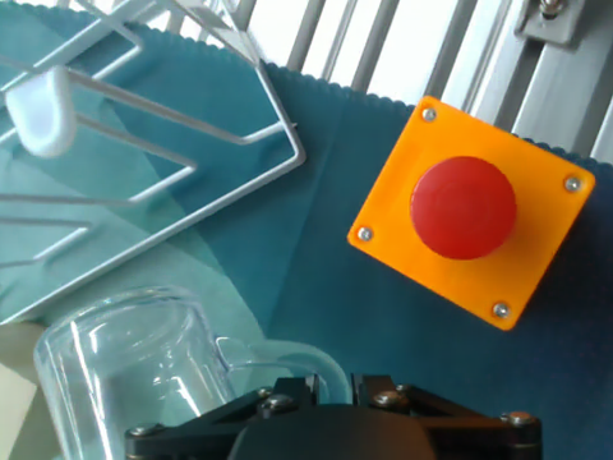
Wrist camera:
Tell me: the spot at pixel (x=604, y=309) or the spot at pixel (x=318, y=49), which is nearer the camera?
spot at pixel (x=604, y=309)
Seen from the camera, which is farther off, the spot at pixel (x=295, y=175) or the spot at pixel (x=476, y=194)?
spot at pixel (x=295, y=175)
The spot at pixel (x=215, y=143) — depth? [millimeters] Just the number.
334
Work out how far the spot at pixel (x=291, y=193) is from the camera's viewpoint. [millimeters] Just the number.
322
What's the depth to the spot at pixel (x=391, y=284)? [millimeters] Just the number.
306
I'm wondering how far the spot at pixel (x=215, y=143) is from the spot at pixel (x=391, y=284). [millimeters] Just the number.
128
